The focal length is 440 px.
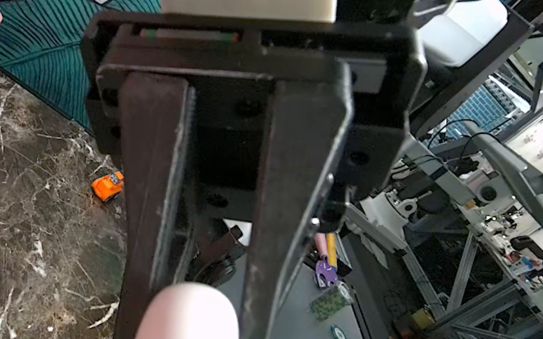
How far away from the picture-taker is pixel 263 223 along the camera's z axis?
0.11m

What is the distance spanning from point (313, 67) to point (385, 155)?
0.148 feet

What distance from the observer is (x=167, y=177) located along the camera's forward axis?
110 mm

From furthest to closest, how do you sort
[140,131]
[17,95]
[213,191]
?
[17,95] > [213,191] > [140,131]

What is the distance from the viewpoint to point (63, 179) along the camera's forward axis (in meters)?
0.54

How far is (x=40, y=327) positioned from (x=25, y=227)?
0.11m

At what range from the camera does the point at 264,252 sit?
0.347 feet

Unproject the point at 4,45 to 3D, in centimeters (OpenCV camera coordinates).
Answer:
(-43.1, -19.0, 64.3)

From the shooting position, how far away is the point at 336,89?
0.392 ft

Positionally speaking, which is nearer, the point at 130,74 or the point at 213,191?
the point at 130,74

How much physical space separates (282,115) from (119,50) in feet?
0.17

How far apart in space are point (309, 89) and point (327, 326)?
2.592 ft

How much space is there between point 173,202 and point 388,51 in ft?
0.24

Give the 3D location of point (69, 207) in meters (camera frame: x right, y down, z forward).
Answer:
(-0.258, 0.045, 0.519)

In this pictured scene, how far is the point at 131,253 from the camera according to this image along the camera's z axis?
103 millimetres

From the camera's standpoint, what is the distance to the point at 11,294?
0.38m

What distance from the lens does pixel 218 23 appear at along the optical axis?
0.13 m

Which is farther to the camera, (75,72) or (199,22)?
(75,72)

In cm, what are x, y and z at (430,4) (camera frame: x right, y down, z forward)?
(7.2, -7.4, 23.8)

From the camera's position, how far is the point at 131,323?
0.10m

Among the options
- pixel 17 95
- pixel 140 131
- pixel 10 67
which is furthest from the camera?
pixel 10 67

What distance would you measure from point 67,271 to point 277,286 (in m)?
0.42

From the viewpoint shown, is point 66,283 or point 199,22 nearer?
point 199,22
